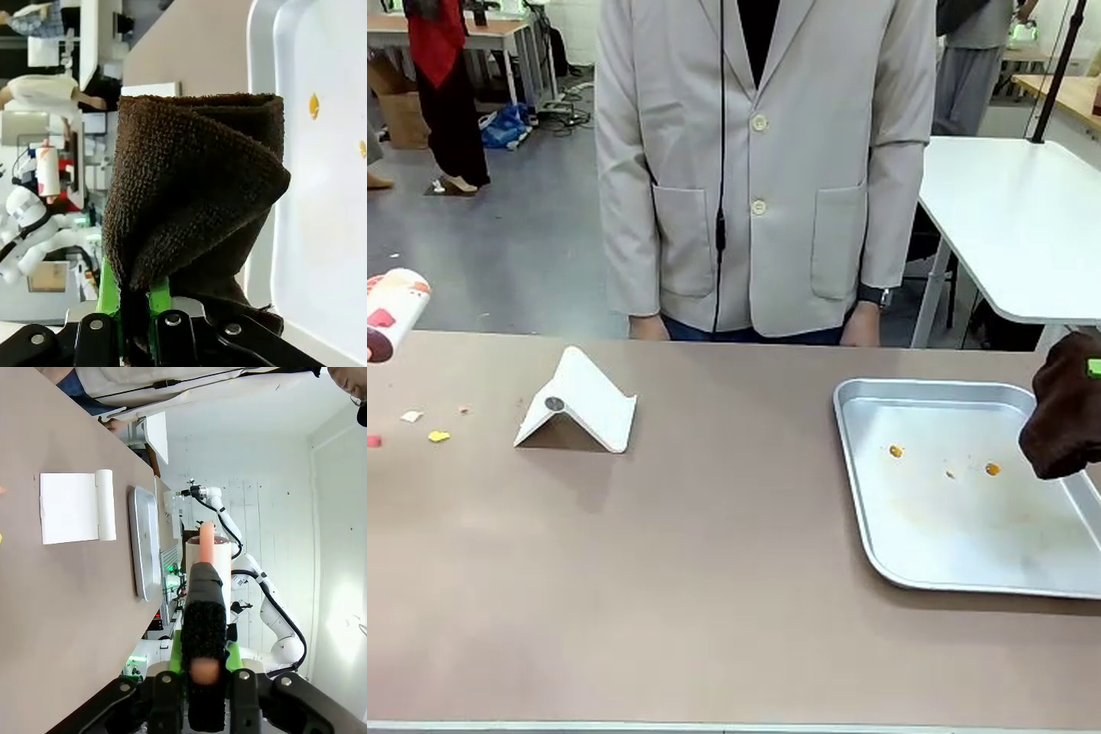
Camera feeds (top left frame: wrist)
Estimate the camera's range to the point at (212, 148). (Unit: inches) 5.0in
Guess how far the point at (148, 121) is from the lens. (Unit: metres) 0.126m
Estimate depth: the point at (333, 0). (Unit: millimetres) 310mm
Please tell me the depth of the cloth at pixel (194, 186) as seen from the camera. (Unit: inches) 5.1in
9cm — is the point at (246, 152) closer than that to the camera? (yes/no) No
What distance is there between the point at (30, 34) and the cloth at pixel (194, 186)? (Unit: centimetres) 447.7cm
